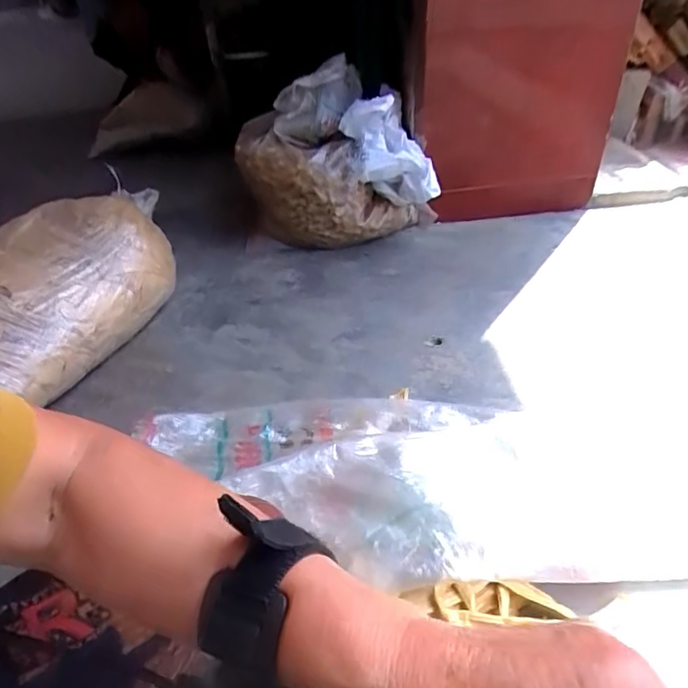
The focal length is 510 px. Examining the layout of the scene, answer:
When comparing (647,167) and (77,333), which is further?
(647,167)

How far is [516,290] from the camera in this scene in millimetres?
1187

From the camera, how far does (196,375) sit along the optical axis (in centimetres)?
108.4

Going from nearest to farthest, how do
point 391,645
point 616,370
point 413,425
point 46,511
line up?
1. point 391,645
2. point 46,511
3. point 413,425
4. point 616,370

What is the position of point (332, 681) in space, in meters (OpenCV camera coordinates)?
(-0.004, 0.112, 0.172)

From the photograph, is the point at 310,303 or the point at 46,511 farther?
the point at 310,303

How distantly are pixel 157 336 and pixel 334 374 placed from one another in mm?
438

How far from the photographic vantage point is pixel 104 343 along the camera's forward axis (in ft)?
3.416

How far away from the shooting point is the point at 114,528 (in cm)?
22.5

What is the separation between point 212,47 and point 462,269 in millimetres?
1568

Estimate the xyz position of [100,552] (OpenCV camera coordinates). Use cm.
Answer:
(-10.6, 9.1, 22.4)

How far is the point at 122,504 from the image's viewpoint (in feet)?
0.755

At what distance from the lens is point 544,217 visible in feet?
4.745

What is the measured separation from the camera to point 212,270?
134.9cm

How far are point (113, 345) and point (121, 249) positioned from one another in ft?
0.687

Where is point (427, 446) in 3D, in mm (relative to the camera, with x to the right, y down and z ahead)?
(125, 154, 770)

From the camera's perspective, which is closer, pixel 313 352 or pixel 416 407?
pixel 416 407

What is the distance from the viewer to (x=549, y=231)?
1424 millimetres

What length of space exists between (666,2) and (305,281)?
170.9cm

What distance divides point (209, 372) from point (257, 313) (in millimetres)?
200

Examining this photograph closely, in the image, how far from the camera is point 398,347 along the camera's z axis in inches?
42.81

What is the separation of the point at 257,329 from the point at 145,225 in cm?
33.9

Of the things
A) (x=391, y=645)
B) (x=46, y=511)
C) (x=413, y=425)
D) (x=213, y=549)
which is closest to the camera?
(x=391, y=645)
